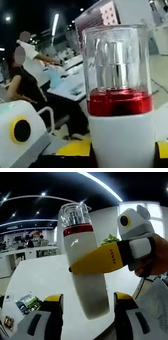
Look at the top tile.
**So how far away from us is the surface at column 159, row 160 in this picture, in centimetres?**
Approximately 7.5 cm

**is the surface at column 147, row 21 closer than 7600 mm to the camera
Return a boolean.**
True

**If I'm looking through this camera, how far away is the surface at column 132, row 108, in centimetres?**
Approximately 7.9 cm

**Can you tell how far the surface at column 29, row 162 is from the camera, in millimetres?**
Approximately 146 mm

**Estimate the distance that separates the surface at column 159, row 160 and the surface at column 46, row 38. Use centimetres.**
Approximately 502.1 cm

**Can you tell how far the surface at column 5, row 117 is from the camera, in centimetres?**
Approximately 13.3 cm

